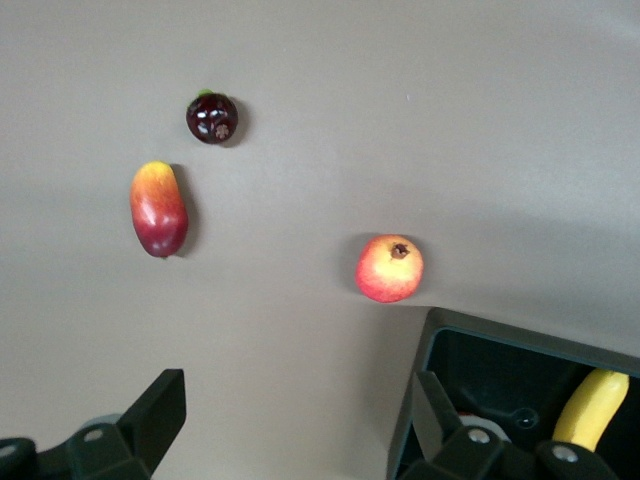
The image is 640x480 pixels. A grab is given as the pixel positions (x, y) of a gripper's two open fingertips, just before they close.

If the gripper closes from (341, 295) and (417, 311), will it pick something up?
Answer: No

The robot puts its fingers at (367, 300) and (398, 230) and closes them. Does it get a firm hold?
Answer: Yes

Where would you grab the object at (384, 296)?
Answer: [[348, 271], [428, 265]]

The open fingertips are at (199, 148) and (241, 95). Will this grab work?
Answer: Yes

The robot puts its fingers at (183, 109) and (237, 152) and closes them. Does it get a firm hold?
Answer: Yes

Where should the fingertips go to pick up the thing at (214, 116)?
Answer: [[206, 152], [229, 88]]

